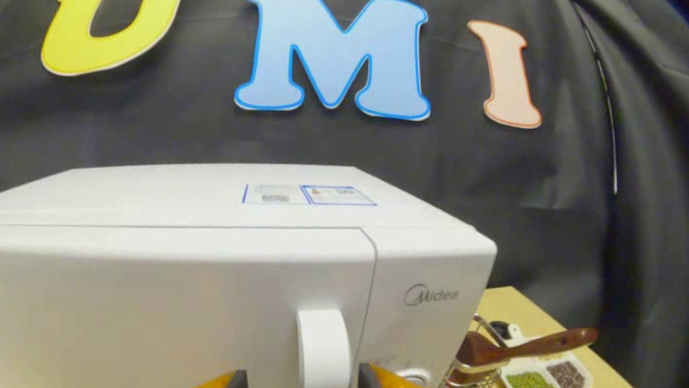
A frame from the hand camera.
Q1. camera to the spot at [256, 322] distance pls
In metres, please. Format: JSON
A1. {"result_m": 0.137}

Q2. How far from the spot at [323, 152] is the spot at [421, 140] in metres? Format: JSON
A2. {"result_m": 0.192}

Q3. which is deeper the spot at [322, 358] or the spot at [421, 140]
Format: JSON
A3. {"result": "spot at [421, 140]"}

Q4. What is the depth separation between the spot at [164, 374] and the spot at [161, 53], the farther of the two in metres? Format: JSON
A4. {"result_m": 0.302}

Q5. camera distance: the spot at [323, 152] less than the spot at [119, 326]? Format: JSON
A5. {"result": false}

